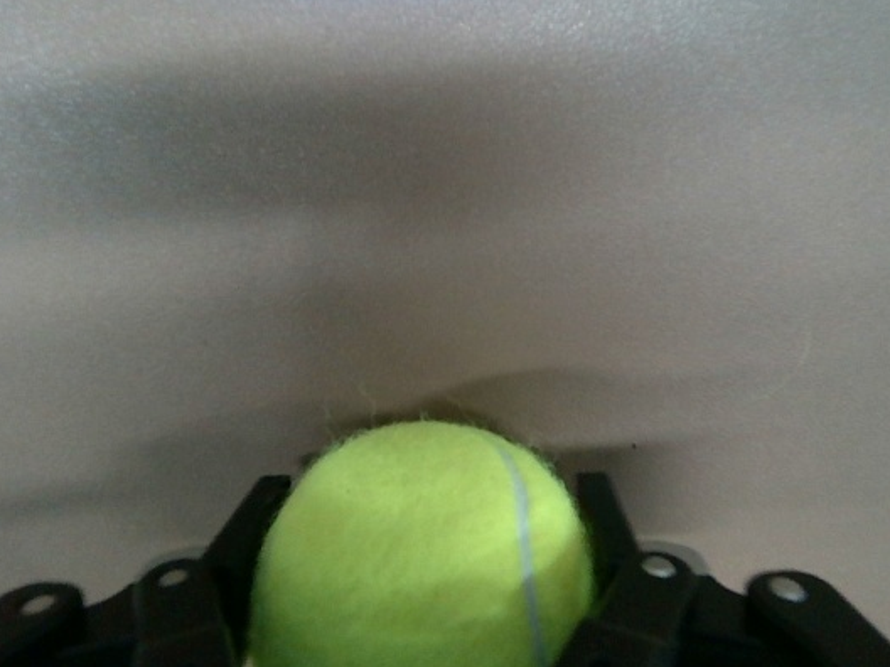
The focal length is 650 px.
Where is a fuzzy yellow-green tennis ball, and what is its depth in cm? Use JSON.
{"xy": [427, 548], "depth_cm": 10.9}
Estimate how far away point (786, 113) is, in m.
0.129
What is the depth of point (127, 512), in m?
0.158
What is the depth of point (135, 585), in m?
0.112
